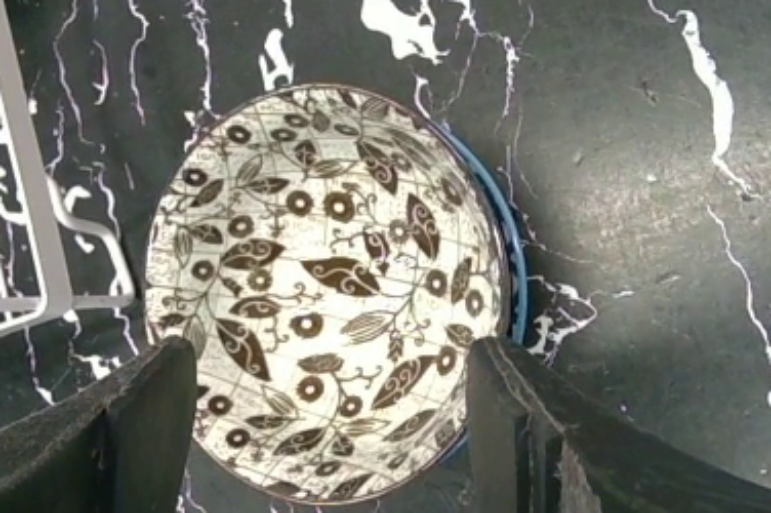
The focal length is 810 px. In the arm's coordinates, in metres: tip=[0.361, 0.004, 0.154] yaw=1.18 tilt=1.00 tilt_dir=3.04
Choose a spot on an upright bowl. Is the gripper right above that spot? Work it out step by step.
Upright bowl: at (322, 284)
Spot straight below the gripper: (505, 332)
Error right in the image ≈ -0.055 m
Error up in the image ≈ 0.016 m
Image right, in the arm's axes = (cos(yaw), sin(yaw)) = (cos(1.18), sin(1.18)) = (0.381, 0.925)
Image up, in the arm's axes = (-sin(yaw), cos(yaw)) = (-0.925, 0.381)
Move = error right × image right + error up × image up = -0.055 × (0.381, 0.925) + 0.016 × (-0.925, 0.381) = (-0.036, -0.045) m
Goal = tip + move = (0.361, 0.004) + (-0.036, -0.045) = (0.325, -0.041) m
Length of the move = √((-0.036)² + (-0.045)²) = 0.058 m
Lined up (within 0.02 m)? 0.058 ≥ 0.02, so no
